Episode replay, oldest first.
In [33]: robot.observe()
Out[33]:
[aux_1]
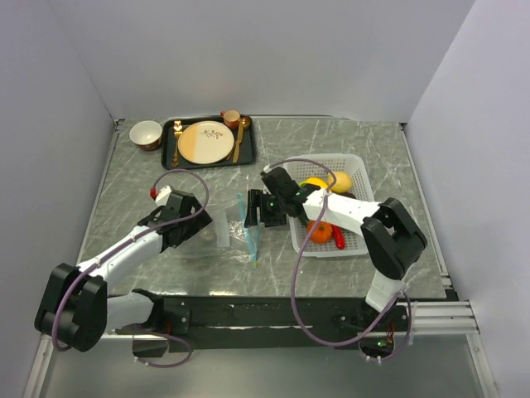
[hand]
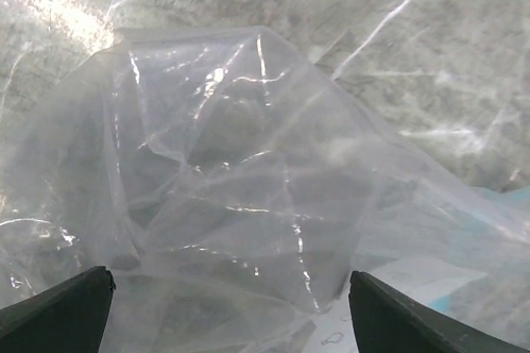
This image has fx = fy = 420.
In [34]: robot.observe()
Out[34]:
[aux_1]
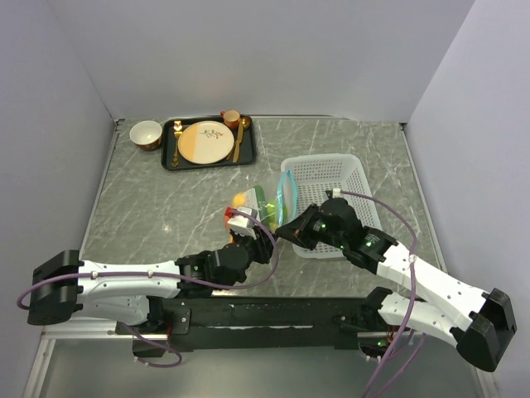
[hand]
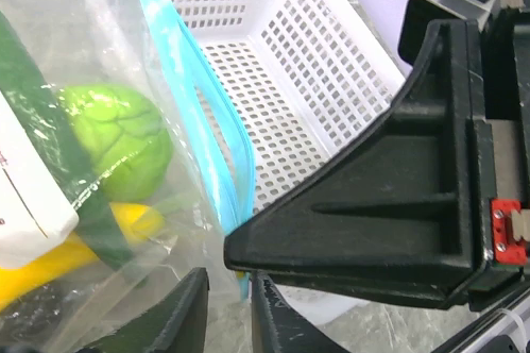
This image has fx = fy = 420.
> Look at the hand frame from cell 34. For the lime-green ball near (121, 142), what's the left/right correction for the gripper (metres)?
0.052 meters to the left
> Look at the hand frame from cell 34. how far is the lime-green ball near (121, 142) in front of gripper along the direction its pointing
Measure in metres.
about 0.070 meters
